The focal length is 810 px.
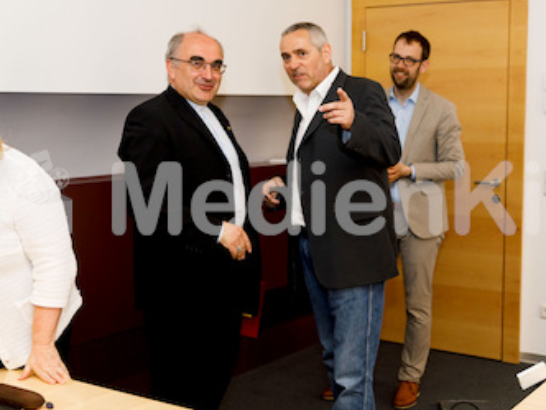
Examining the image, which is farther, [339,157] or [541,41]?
[541,41]

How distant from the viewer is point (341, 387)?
293cm

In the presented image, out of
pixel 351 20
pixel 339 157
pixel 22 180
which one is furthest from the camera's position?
pixel 351 20

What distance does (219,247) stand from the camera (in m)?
2.88

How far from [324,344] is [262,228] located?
1.56 metres

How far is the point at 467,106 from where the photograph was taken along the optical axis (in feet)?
15.4

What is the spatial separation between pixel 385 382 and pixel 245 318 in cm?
139

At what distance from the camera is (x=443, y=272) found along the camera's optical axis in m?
4.87

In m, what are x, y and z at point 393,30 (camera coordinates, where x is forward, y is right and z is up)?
(4.97, 0.75, 1.08)

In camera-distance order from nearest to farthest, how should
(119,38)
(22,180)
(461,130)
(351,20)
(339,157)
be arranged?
(22,180) → (339,157) → (119,38) → (461,130) → (351,20)

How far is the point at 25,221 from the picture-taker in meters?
2.14

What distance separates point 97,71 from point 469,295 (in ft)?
8.37

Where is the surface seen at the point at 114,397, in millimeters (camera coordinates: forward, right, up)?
(2080, -397, -484)

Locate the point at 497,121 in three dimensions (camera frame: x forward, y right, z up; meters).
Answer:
(4.61, 1.30, 0.49)

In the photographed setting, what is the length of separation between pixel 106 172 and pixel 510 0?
243 cm

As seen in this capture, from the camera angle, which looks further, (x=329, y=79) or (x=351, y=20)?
(x=351, y=20)

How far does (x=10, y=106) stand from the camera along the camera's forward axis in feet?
12.0

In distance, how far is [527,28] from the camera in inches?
177

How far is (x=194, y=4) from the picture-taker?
3.98 metres

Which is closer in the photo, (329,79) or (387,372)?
(329,79)

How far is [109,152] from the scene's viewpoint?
13.5 ft

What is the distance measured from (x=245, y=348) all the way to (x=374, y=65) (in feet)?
6.33

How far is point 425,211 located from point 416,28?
136 cm
